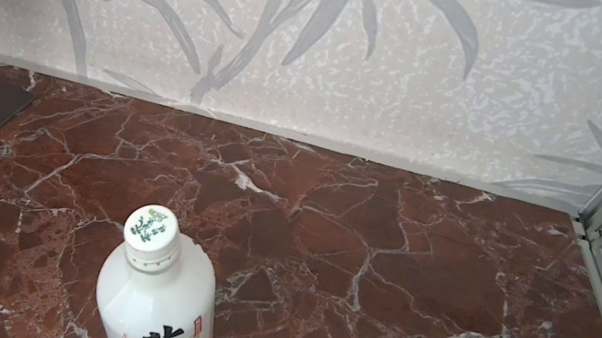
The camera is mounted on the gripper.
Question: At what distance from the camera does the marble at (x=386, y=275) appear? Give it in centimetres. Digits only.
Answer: 49.7

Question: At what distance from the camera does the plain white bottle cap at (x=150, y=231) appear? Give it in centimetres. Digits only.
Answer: 23.7

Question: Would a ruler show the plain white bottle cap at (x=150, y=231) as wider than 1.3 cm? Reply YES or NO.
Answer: YES

